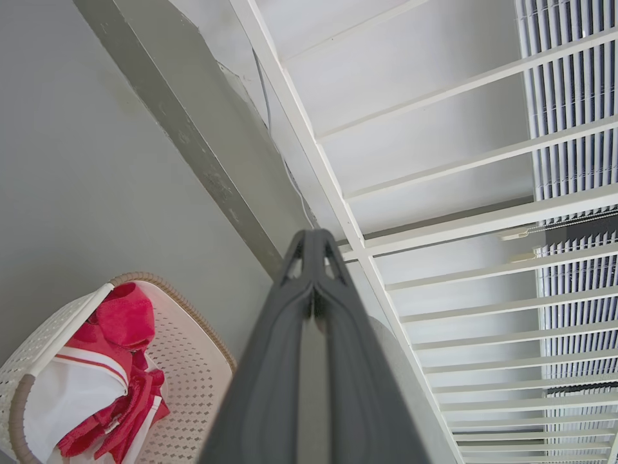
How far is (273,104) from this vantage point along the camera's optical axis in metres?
0.94

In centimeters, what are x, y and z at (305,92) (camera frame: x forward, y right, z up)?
(95.5, -1.0, 43.1)

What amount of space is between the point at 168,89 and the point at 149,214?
25.3cm

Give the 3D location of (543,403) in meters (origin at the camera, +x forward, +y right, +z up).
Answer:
(1.321, 0.987, -0.723)

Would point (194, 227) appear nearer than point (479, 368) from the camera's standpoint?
Yes

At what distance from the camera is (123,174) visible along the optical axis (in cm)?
56.0

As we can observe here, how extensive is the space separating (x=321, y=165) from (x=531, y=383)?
1.28 m

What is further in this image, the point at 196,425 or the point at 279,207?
the point at 279,207

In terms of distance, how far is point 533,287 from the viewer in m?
1.12

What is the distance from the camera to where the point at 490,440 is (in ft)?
5.23

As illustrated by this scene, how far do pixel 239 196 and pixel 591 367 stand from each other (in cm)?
145.6

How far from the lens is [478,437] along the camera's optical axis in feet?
5.25

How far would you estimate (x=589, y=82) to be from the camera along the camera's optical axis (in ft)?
2.13

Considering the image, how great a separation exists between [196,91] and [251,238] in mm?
377

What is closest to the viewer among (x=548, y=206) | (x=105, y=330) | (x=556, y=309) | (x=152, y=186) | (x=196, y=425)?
(x=105, y=330)

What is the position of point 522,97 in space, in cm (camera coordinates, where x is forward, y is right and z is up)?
(86.8, 60.1, 37.8)

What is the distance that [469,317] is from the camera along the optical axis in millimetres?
1205

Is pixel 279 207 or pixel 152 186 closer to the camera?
pixel 152 186

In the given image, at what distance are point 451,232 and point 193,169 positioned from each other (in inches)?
28.22

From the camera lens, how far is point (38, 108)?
0.45 metres

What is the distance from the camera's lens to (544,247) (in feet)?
3.14

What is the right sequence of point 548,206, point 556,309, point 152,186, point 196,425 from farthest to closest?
1. point 556,309
2. point 548,206
3. point 152,186
4. point 196,425

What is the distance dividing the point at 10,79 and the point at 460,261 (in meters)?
1.31
